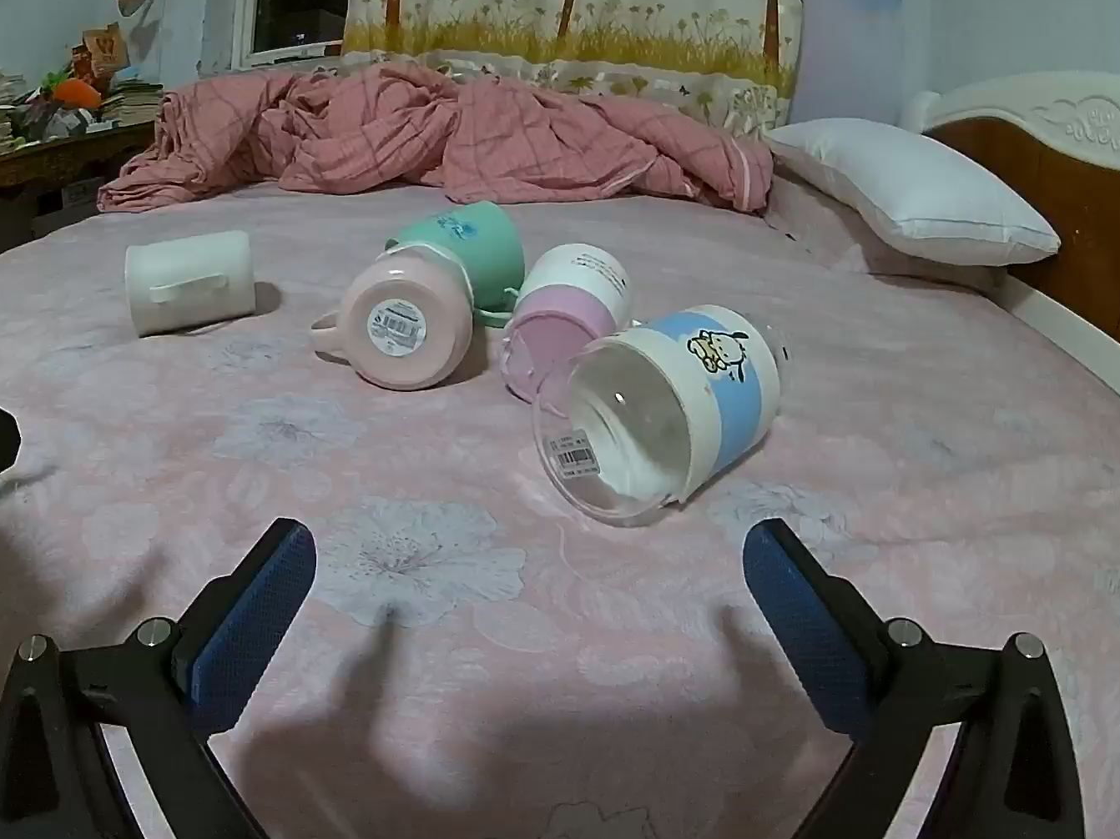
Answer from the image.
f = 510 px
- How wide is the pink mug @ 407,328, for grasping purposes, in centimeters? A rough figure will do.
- about 9cm
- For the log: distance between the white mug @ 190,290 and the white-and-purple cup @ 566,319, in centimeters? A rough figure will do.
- about 29cm
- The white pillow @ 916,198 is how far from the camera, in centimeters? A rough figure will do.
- about 56cm
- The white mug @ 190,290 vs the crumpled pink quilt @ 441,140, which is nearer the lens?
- the white mug
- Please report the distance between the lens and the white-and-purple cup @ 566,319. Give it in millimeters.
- about 273mm
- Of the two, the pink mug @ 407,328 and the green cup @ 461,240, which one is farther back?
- the green cup
